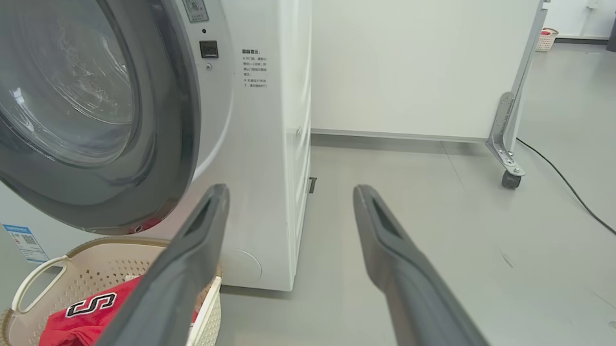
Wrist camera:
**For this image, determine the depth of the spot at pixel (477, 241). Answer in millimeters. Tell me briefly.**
The depth of the spot at pixel (477, 241) is 778 millimeters.

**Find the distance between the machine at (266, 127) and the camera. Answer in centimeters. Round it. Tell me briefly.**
The distance from the camera to the machine at (266, 127) is 42 centimeters.

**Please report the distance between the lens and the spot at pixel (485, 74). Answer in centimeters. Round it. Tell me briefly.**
Relative to the camera, the spot at pixel (485, 74) sits at a depth of 96 centimeters.

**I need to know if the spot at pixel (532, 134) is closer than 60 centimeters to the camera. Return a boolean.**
false

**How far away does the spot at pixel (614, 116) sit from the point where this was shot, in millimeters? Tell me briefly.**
The camera sees the spot at pixel (614, 116) at a depth of 1460 millimeters.

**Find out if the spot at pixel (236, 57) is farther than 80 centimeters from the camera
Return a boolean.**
false

